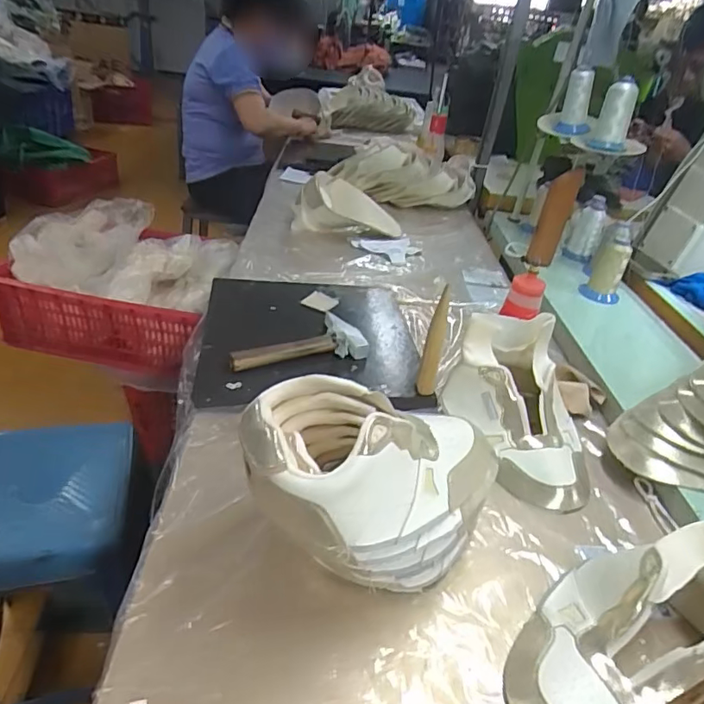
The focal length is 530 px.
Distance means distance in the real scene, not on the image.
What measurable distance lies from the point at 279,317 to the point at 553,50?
1.302 m

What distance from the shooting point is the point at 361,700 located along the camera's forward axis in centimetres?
38.7

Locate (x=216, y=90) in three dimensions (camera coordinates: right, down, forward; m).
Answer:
(-0.389, -0.755, 1.522)

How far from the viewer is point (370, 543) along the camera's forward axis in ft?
1.220

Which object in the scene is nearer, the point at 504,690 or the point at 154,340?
the point at 504,690

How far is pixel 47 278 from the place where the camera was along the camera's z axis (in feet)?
4.063

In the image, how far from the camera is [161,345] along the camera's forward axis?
119.0 cm

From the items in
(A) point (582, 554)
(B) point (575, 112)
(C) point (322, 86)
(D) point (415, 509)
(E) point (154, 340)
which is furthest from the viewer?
(C) point (322, 86)

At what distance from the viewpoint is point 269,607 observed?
43.6 cm

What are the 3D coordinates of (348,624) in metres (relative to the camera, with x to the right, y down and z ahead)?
(-0.002, 0.225, 0.437)

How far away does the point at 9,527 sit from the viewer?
0.741 m

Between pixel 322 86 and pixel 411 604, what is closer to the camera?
pixel 411 604

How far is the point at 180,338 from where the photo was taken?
116.5cm

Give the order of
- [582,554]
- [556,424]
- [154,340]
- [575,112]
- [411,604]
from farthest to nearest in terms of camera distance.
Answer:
[154,340]
[575,112]
[556,424]
[582,554]
[411,604]

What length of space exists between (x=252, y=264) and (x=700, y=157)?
0.869 meters

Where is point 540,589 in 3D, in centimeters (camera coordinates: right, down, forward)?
(17.1, 21.6, 47.9)

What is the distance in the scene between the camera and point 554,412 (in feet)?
2.079

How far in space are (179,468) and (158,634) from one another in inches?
6.94

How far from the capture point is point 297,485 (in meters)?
0.358

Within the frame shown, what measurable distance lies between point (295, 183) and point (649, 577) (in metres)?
1.223

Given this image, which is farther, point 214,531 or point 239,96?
point 239,96

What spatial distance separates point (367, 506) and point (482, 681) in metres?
0.175

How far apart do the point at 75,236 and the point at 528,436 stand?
4.039 ft
